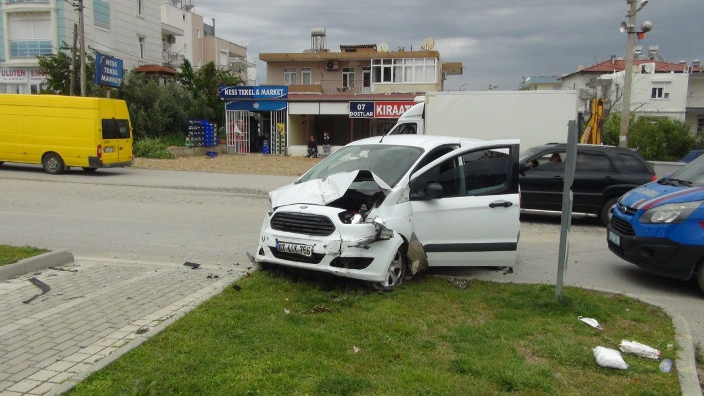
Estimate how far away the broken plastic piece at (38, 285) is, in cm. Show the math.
Endpoints: (22, 302), (50, 286)
True size: about 35.1 cm
Size in pixels = sqrt((50 - 22)^2 + (302 - 286)^2) = 32 px
Focal length: about 530 px
Depth = focal length * true size / size in pixels = 530 * 35.1 / 32 = 581.3 cm
